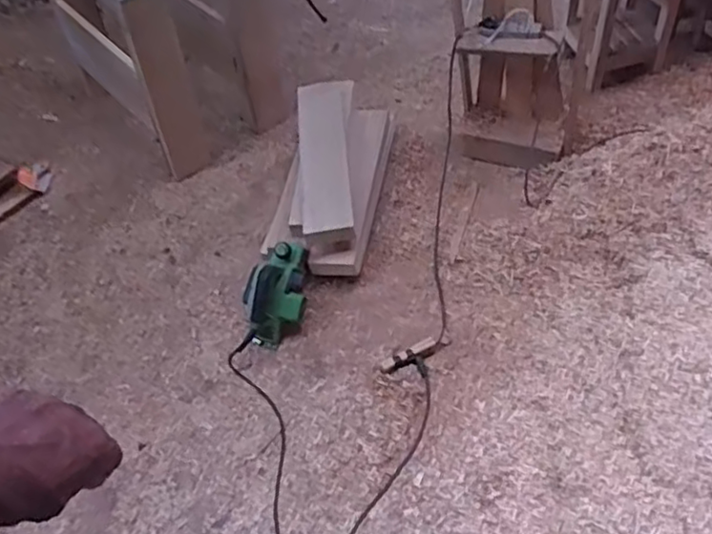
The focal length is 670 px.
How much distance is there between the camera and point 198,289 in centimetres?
180.1

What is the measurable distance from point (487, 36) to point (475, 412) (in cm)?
93.5

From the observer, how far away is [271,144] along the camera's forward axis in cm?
209.9

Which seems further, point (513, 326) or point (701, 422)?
point (513, 326)

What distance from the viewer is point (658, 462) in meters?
1.114

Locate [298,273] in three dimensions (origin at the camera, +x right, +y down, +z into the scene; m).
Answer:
(-0.143, 0.015, 1.645)

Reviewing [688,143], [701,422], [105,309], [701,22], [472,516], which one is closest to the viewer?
[701,422]

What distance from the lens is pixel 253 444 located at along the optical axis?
1505mm

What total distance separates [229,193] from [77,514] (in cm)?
101.3

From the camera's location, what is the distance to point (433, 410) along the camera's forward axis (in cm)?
151.8

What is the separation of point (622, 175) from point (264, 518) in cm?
111.3

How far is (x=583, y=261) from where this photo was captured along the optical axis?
1548 mm

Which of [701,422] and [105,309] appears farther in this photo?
[105,309]

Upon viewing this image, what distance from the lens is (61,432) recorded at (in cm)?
42.8

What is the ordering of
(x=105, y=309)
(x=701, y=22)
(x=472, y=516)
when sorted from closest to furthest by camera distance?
(x=472, y=516) < (x=105, y=309) < (x=701, y=22)

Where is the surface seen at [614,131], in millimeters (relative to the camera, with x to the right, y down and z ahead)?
(738, -389, 1905)

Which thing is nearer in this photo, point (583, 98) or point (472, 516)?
point (472, 516)

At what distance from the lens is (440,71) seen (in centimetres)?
226.1

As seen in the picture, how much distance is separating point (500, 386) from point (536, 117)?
0.782 metres

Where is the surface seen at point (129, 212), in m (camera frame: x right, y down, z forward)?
(-0.682, -0.165, 2.005)

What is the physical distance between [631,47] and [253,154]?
117.3 centimetres

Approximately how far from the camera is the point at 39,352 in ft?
5.470

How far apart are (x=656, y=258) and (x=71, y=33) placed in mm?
2001
